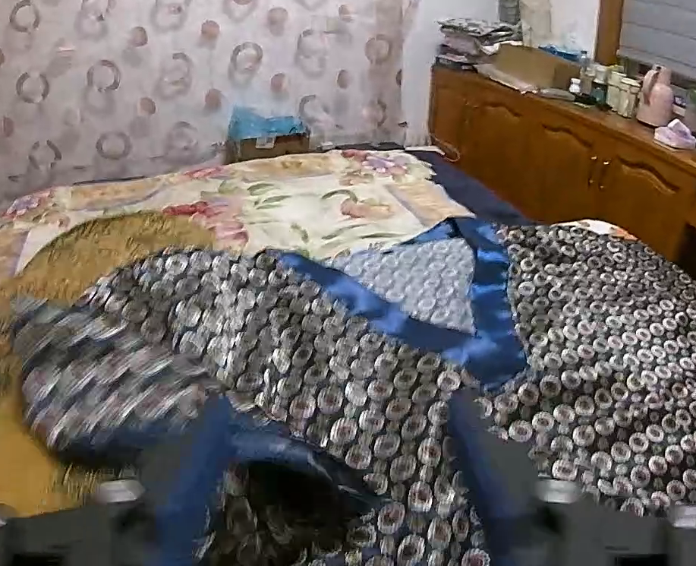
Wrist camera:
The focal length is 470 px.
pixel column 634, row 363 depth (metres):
0.32
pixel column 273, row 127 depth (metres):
1.86
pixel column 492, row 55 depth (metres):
1.77
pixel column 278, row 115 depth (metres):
1.93
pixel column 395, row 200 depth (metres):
1.19
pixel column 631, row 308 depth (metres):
0.38
